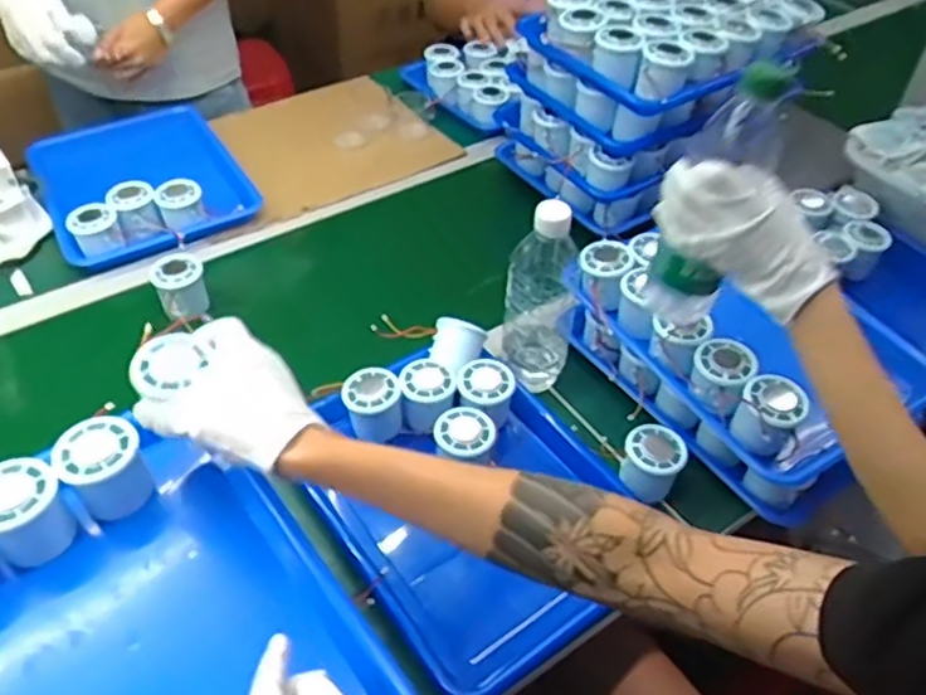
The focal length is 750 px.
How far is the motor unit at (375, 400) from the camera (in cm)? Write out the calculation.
Edge pixels: (374, 366), (374, 442)
True size ≈ 7.6 cm
Size in pixels = 442 − 366 = 76 px
Distance from the camera = focal length × true size / size in pixels = 750 × 7.6 / 76 = 75.0 cm
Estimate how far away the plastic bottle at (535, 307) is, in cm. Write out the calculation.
Edge pixels: (550, 199), (531, 392)
True size ≈ 19.6 cm
Size in pixels = √((550 − 531)² + (392 − 199)²) = 194 px
Distance from the camera = focal length × true size / size in pixels = 750 × 19.6 / 194 = 75.8 cm
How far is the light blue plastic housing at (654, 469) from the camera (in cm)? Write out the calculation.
Edge pixels: (670, 428), (631, 492)
True size ≈ 7.1 cm
Size in pixels = √((670 − 631)² + (492 − 428)²) = 75 px
Distance from the camera = focal length × true size / size in pixels = 750 × 7.1 / 75 = 71.0 cm
